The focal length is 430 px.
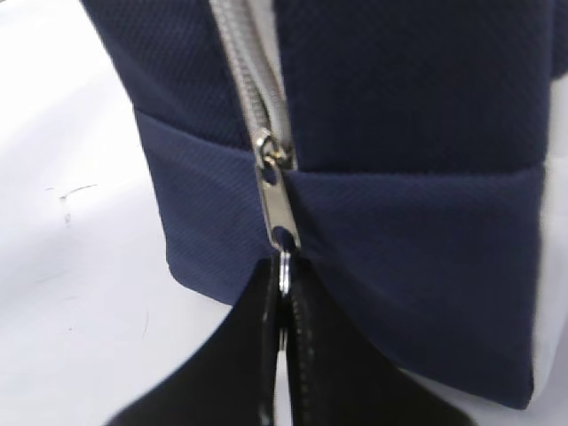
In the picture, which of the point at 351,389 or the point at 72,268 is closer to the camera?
the point at 351,389

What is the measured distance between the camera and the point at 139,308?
7.32 inches

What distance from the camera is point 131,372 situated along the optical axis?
0.165m

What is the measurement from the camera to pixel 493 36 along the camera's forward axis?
0.066 meters

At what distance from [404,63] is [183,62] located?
0.046 m

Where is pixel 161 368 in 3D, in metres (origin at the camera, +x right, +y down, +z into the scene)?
(-0.047, 0.065, 0.165)

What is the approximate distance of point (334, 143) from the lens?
88 mm

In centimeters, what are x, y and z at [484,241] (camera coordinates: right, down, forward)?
(4.1, 0.9, 9.2)

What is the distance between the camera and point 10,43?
0.449m

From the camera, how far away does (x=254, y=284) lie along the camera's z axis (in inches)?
3.96

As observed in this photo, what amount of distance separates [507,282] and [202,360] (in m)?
0.068

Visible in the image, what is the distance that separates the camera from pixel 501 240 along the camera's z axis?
0.296ft

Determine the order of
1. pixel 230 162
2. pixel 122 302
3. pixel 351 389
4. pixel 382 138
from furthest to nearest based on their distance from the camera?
pixel 122 302, pixel 230 162, pixel 382 138, pixel 351 389

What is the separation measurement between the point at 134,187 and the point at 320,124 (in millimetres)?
186

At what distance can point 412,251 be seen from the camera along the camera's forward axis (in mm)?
101

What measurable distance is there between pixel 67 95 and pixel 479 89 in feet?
1.124

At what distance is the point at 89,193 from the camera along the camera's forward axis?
248mm

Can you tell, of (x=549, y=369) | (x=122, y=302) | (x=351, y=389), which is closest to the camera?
(x=351, y=389)

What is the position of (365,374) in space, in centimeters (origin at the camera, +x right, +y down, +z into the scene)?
(1.2, 2.8, 6.8)

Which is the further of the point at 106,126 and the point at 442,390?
the point at 106,126

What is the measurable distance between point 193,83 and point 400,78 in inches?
1.77

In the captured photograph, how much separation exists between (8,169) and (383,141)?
0.274m

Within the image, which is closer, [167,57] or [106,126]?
[167,57]
